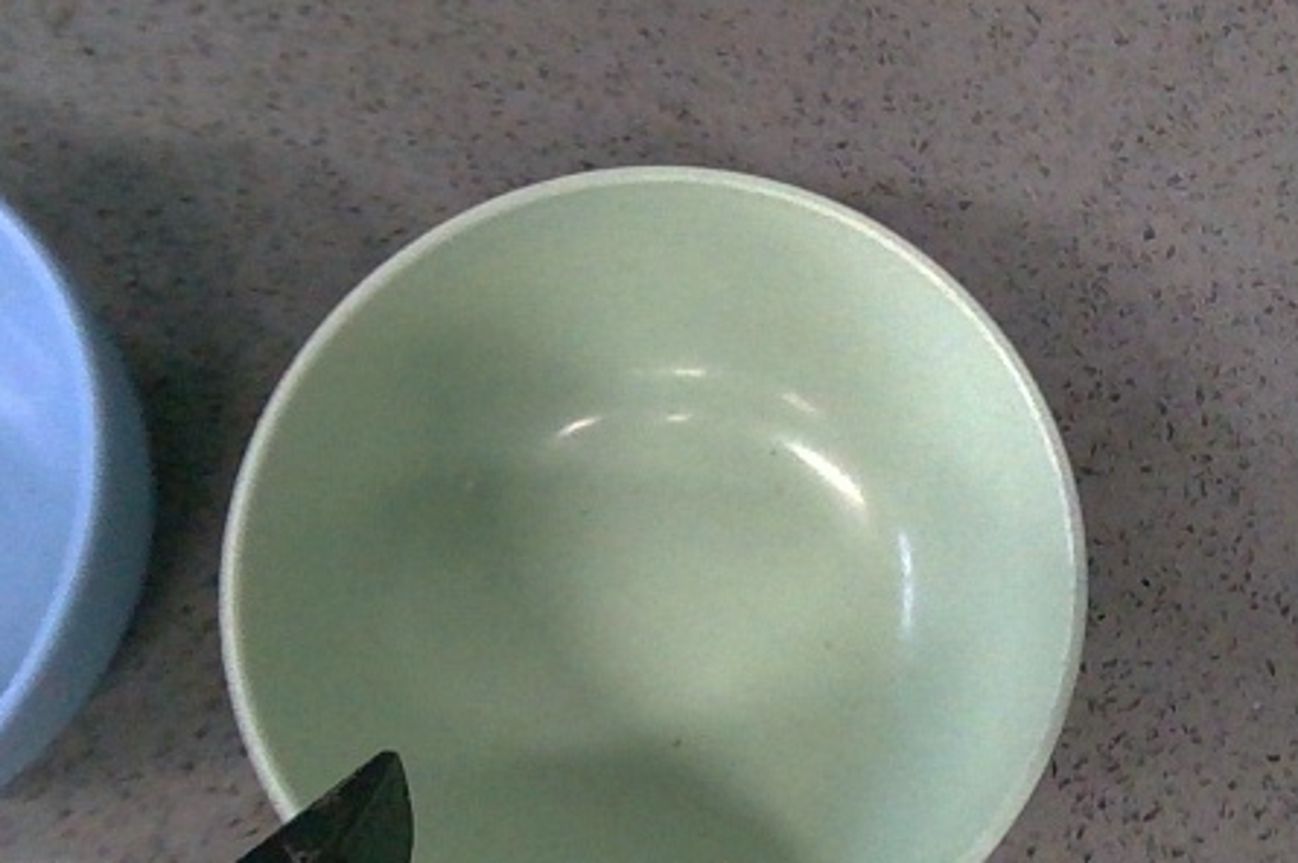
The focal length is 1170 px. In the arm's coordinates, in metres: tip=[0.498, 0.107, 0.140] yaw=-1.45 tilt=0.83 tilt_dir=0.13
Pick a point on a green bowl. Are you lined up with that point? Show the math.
Green bowl: at (657, 511)
Spot straight below the gripper: (817, 841)
Gap right in the image ≈ -0.033 m
Gap up in the image ≈ 0.063 m
Image right, in the arm's axes = (cos(yaw), sin(yaw)) = (cos(-1.45), sin(-1.45)) = (0.121, -0.993)
Image up, in the arm's axes = (-sin(yaw), cos(yaw)) = (0.993, 0.121)
Move = gap right · image right + gap up · image up = -0.033 · (0.121, -0.993) + 0.063 · (0.993, 0.121) = (0.059, 0.040) m
Goal = tip + move = (0.498, 0.107) + (0.059, 0.040) = (0.557, 0.147) m
Length of the move = √(0.059² + 0.040²) = 0.071 m
Lined up (within 0.02 m)? 0.071 ≥ 0.02, so no
